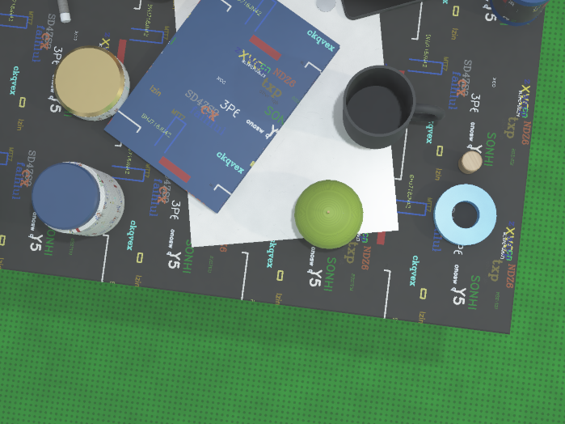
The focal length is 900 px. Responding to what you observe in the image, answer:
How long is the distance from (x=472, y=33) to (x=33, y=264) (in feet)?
1.933

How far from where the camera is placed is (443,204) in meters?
1.031

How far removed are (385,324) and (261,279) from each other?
841 millimetres

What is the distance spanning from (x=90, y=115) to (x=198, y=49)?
148 millimetres

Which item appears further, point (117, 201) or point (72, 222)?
point (117, 201)

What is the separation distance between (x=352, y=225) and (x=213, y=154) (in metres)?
0.189

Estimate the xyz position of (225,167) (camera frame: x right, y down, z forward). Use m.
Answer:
(-0.067, -0.053, 1.056)

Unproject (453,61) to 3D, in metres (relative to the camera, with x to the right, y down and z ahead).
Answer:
(0.202, -0.177, 1.060)

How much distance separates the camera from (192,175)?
1.058m

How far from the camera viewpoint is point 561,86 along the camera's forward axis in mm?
1859

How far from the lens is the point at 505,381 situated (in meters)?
1.828

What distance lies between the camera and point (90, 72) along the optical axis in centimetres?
105.0

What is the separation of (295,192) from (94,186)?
0.784 feet

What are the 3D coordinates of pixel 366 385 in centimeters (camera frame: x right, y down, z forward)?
(17.2, 35.5, 184.5)

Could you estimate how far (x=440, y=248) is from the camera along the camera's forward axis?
1.047 m

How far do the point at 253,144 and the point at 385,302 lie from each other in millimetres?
240

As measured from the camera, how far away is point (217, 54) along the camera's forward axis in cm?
106.5

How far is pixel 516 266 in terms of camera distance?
104.1 cm

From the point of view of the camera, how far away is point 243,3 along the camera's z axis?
42.00 inches
